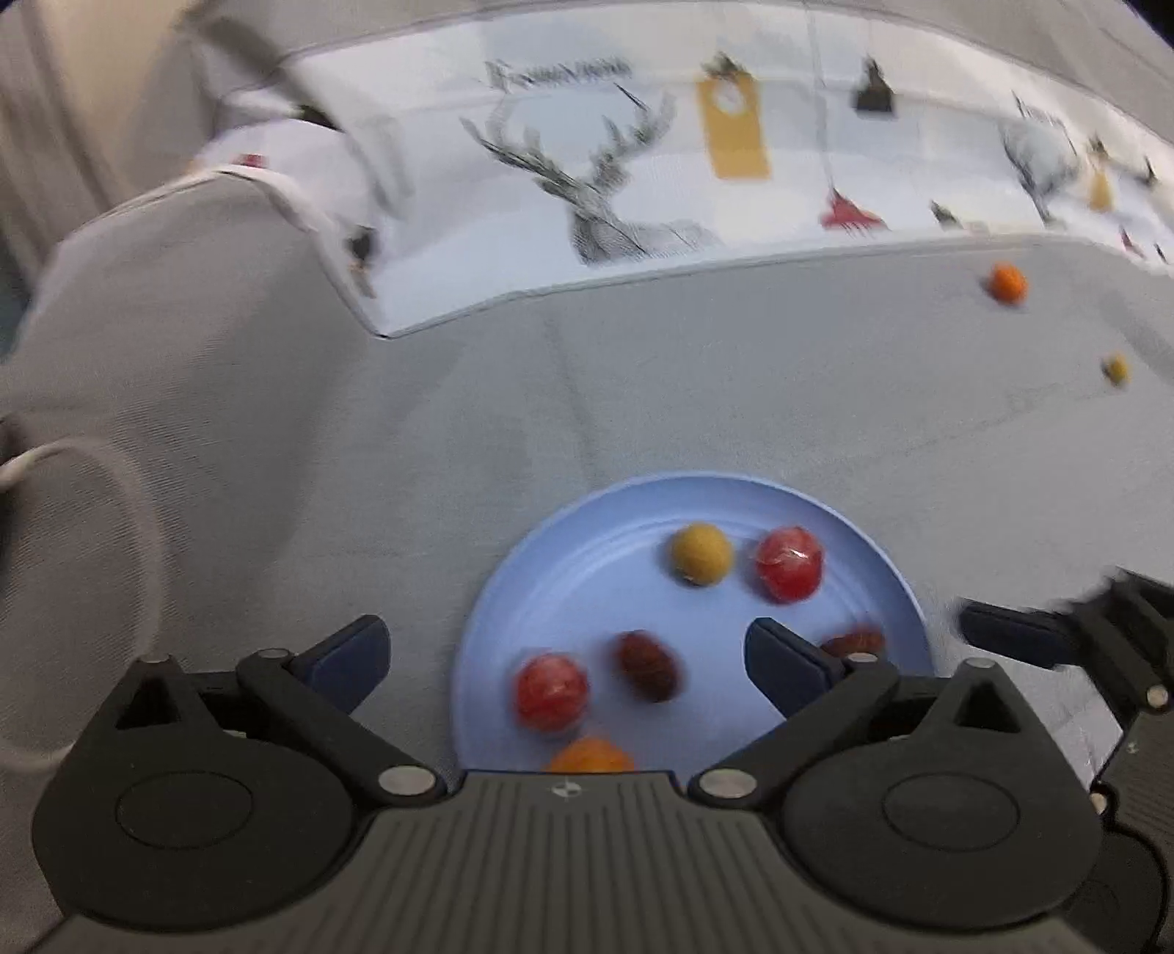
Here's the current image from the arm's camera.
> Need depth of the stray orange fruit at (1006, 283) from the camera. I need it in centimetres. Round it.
35 cm.
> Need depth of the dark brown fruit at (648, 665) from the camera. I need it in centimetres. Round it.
21 cm.
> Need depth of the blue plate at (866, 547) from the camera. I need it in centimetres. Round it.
22 cm.
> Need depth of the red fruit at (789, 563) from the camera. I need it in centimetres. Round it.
22 cm.
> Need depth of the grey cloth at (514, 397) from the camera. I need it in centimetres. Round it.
34 cm.
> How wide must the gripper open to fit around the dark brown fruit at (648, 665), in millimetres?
23 mm.
